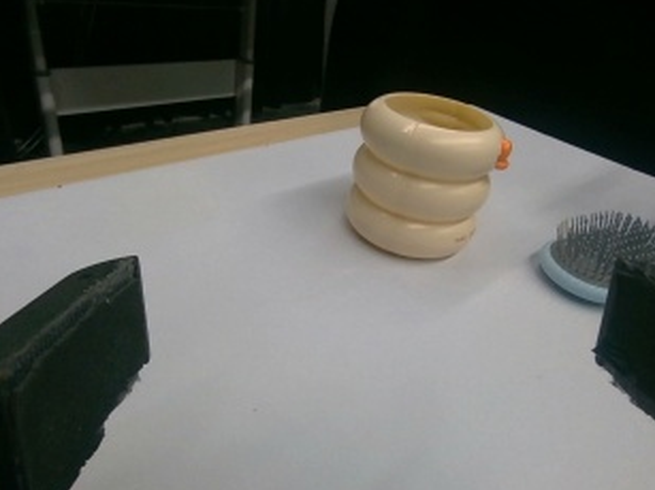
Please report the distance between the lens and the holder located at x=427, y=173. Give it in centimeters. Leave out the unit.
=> 30.2
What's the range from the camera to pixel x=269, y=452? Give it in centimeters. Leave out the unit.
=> 20.2
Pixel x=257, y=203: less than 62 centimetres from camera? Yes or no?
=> Yes.
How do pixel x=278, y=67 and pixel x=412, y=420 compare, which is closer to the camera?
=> pixel x=412, y=420
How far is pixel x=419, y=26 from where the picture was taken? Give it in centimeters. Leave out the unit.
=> 151.4
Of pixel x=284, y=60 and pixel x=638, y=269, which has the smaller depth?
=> pixel x=638, y=269
